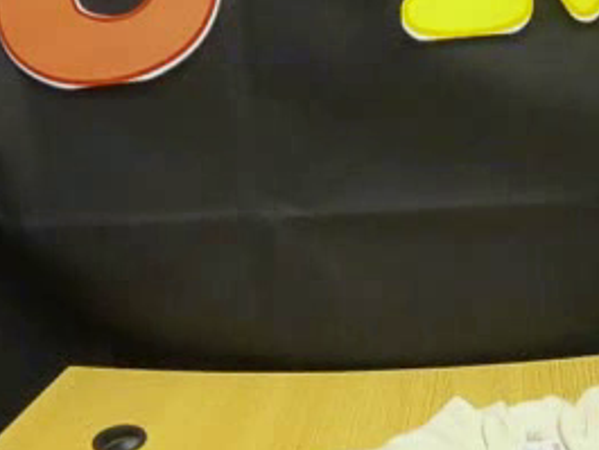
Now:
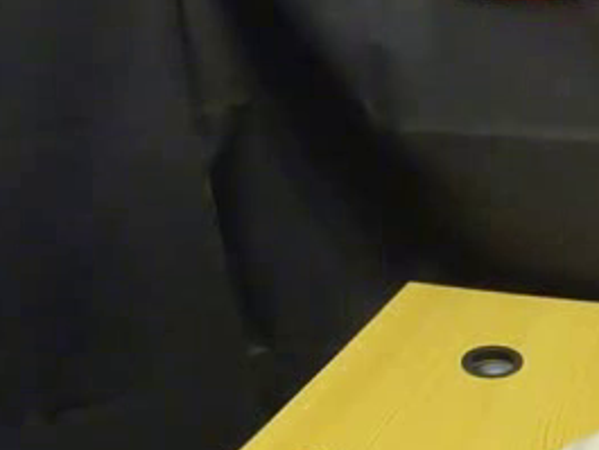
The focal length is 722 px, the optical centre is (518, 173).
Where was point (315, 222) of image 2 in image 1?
out of view
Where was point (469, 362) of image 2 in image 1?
[99, 443]
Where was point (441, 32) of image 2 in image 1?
[40, 129]
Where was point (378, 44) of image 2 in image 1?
out of view
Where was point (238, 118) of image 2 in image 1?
out of view
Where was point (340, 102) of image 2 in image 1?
out of view
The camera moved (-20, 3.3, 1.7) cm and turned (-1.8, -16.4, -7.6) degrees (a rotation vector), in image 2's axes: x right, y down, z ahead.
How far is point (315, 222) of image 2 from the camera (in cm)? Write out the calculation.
Same point in image 1: out of view, so can't triangulate
Estimated depth ≈ 80.0 cm
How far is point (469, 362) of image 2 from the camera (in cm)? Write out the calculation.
Same point in image 1: (99, 443)
Lens distortion: too large to triangulate
Estimated depth ≈ 57.7 cm
